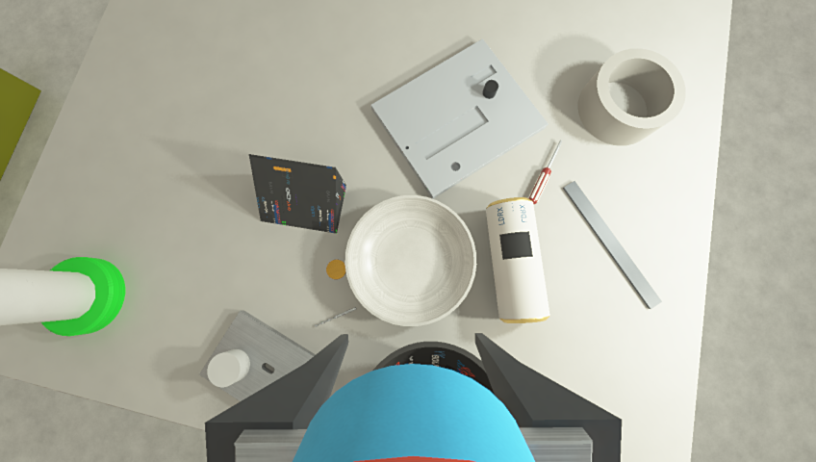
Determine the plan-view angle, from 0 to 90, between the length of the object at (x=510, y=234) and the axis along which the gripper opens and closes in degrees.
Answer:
About 86°.
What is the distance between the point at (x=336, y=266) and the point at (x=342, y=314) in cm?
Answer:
About 5.7 cm.
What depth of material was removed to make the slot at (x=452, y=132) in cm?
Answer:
About 0.4 cm.
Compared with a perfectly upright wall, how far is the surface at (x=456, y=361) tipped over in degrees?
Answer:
About 29°.
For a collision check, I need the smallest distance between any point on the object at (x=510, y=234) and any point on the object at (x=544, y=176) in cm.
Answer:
About 1.2 cm.
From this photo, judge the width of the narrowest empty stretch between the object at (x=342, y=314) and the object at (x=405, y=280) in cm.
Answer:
About 2.5 cm.
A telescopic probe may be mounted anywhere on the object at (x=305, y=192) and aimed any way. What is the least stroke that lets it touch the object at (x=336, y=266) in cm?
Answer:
About 3.2 cm.
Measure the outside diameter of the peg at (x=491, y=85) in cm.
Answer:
About 1.7 cm.
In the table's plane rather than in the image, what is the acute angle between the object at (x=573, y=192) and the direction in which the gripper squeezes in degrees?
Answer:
About 59°.
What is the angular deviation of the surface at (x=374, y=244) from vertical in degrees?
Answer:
About 62°.
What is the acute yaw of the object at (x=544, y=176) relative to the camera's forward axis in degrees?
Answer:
About 31°.
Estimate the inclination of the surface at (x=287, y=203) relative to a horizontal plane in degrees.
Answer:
About 46°.
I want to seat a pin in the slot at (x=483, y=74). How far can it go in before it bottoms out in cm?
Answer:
About 0.4 cm.
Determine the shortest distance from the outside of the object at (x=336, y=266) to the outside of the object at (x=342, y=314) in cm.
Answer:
About 3.8 cm.
